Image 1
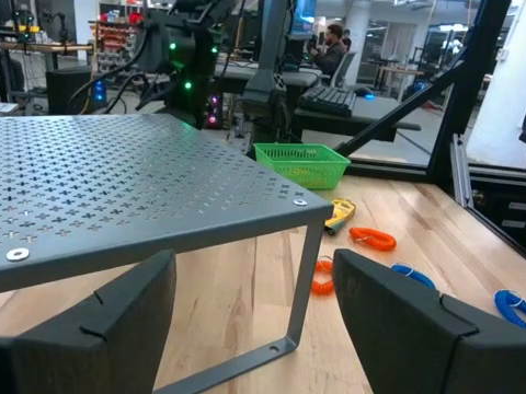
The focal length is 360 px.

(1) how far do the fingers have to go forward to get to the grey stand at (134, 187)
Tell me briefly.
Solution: Looks like 0.127 m.
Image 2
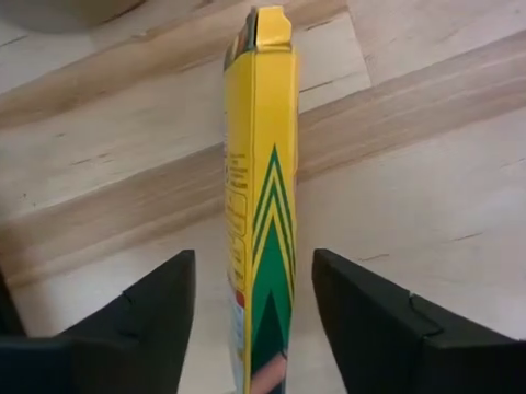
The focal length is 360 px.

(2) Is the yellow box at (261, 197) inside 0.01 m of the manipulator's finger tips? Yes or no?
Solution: no
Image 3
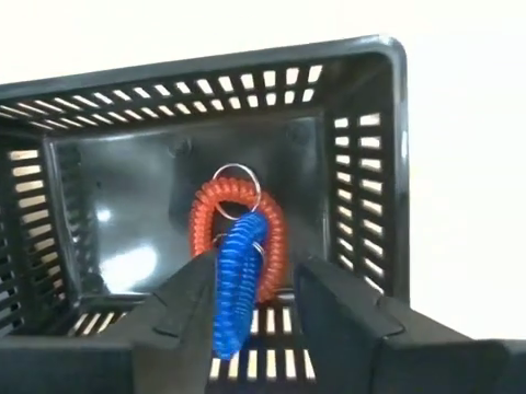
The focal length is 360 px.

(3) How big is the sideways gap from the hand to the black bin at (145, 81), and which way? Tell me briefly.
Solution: It's 0.034 m to the left.
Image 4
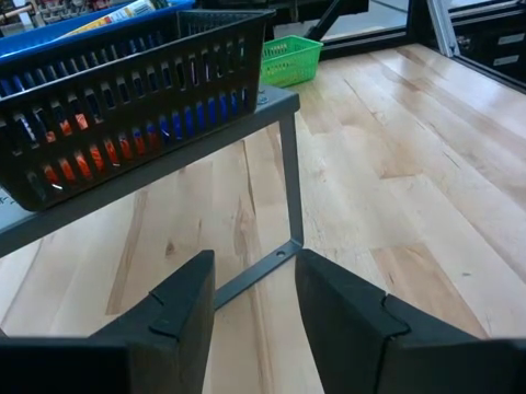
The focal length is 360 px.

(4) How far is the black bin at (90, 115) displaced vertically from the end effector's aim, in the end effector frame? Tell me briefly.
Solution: Roughly 0.038 m up.
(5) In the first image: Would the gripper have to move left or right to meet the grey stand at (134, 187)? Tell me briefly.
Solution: Left.
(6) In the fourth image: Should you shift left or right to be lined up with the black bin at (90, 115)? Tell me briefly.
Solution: Confirmed: left.
